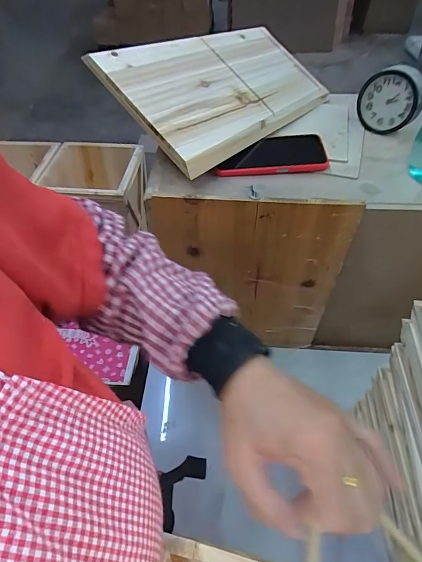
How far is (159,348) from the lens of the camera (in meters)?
0.297

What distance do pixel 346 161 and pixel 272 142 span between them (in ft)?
0.378

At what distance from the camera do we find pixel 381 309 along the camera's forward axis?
628mm

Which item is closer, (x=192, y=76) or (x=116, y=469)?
(x=116, y=469)

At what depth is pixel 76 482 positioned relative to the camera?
0.520 ft

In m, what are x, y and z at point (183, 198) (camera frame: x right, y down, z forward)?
(-0.036, -0.110, 0.480)

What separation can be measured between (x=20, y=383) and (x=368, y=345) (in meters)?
0.721

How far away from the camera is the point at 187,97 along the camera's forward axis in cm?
51.3

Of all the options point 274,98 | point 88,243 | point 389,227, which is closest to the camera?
point 88,243

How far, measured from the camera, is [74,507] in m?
0.151

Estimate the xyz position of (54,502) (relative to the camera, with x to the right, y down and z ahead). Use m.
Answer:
(-0.063, 0.090, 0.146)

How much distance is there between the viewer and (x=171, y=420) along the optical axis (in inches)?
25.82

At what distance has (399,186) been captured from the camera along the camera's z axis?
506 millimetres

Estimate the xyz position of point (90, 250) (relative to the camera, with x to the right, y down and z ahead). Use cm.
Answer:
(-10.0, -2.5, 29.9)

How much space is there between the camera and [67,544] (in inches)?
5.63

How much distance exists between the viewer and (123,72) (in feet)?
1.664

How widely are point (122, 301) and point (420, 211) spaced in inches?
16.14

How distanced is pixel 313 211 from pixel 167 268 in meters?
0.243

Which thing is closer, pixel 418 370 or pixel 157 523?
pixel 157 523

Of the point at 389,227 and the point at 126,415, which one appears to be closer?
the point at 126,415

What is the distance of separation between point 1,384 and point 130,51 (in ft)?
1.806

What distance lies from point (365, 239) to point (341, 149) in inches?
5.90

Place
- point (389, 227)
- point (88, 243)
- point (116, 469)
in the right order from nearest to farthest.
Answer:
1. point (116, 469)
2. point (88, 243)
3. point (389, 227)
